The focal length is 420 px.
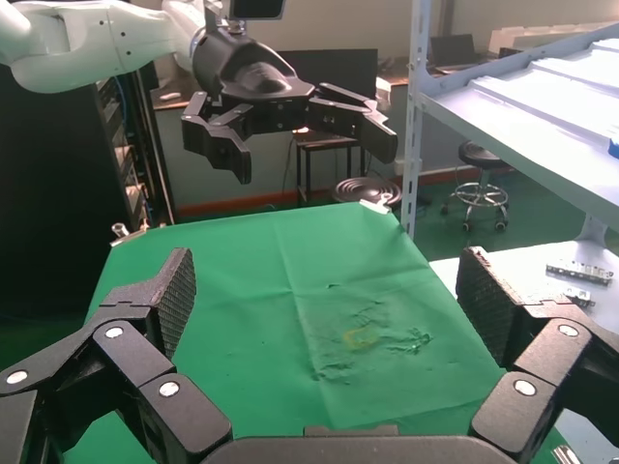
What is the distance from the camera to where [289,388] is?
552mm

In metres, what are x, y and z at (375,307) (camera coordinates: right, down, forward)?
(0.105, 0.121, 0.675)

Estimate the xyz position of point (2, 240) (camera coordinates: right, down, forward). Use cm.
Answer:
(-133.0, 3.5, 178.9)

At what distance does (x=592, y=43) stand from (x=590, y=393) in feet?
2.89

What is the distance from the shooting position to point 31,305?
196.0 cm

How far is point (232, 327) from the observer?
25.70 inches

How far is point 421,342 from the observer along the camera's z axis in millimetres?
608

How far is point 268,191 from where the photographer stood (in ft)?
8.86

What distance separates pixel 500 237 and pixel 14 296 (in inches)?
99.70

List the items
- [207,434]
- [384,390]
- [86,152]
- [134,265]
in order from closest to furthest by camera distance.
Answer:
[207,434] → [384,390] → [134,265] → [86,152]

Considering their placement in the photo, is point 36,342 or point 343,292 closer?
point 343,292

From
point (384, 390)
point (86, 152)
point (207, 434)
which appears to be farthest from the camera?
point (86, 152)

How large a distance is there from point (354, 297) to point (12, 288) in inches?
74.20

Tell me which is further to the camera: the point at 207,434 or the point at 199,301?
the point at 199,301

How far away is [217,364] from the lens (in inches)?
23.23

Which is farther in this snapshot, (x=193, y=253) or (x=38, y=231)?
(x=38, y=231)

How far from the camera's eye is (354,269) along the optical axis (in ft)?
2.50

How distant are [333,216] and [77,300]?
1.62 meters

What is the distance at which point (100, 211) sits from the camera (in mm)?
1815

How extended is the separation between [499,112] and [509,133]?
0.09m

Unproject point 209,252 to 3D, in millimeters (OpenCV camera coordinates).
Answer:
(-198, 41, 829)

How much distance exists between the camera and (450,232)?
2.49 m

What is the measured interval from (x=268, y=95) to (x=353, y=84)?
2.04m
